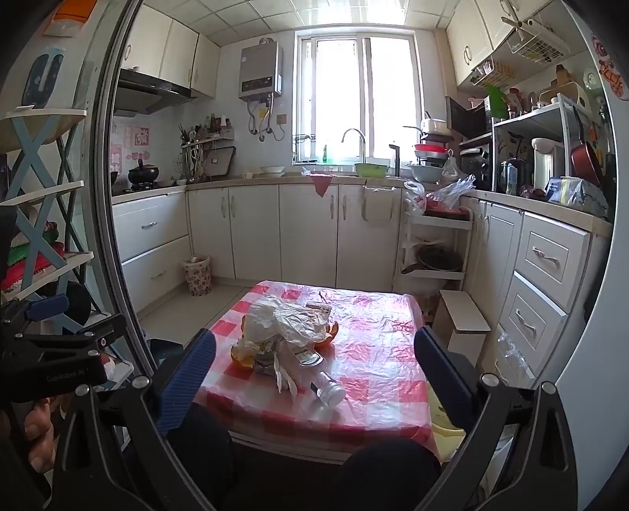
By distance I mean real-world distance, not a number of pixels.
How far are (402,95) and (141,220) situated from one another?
2.177 m

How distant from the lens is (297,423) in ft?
1.044

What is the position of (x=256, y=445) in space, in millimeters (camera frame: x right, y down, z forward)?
(-99, 314, 320)

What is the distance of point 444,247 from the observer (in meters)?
1.285

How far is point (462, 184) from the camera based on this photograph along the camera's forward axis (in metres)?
1.056

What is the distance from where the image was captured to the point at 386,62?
151.1cm

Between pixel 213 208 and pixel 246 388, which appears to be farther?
pixel 213 208

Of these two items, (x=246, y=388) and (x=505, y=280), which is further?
(x=505, y=280)

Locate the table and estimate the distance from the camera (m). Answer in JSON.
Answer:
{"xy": [377, 354], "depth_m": 0.481}

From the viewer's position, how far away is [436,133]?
1.381 metres

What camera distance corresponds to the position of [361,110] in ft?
5.607

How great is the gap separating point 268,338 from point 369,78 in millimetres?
2161

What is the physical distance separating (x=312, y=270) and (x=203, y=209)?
907mm

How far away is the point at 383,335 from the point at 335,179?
3.451 ft

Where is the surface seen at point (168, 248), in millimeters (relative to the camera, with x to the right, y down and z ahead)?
(-1006, -102, 1451)

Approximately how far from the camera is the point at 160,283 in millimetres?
1393

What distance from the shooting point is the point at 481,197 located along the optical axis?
937 mm

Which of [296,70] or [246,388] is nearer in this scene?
[246,388]
